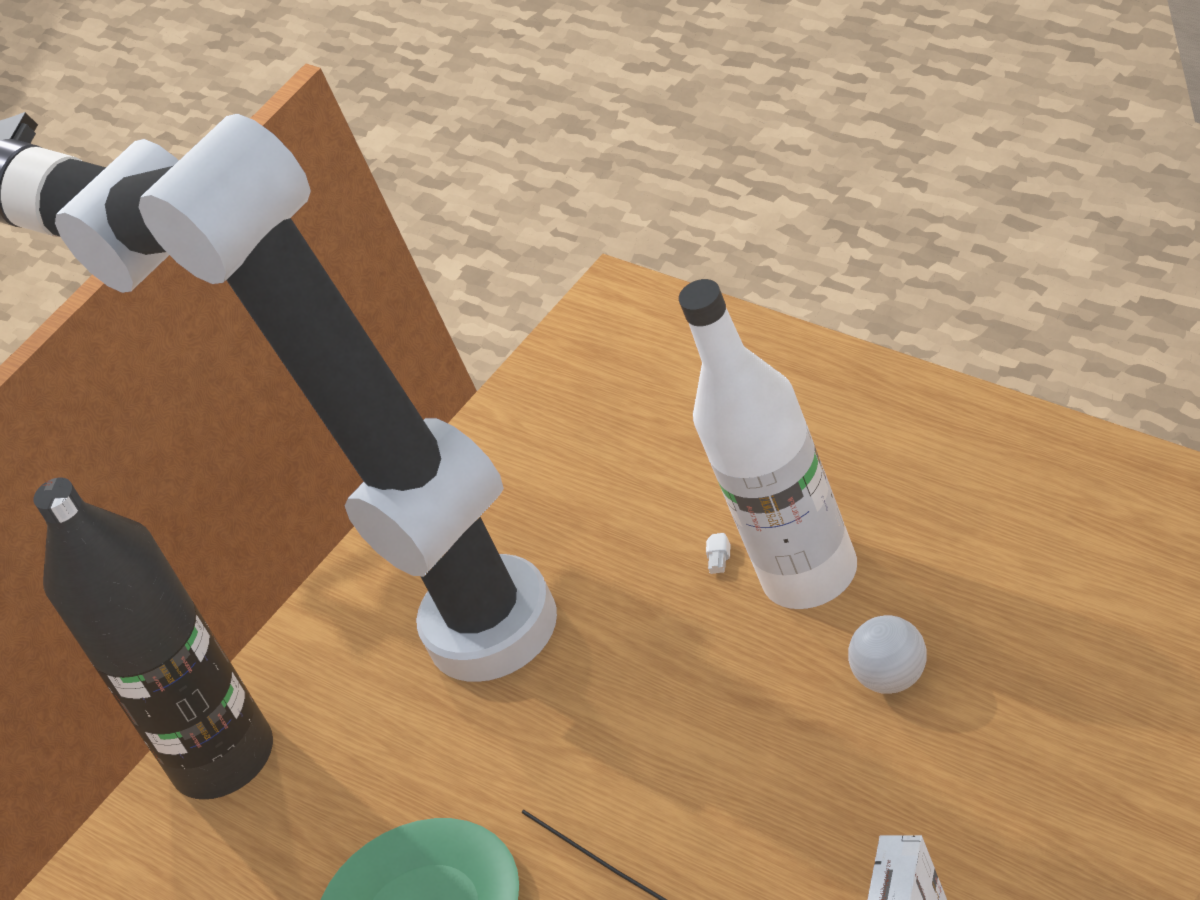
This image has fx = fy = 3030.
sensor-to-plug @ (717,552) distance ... 7.7 ft
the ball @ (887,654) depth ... 7.1 ft
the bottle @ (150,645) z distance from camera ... 7.3 ft
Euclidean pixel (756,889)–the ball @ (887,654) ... 0.6 ft
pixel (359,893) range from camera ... 7.3 ft
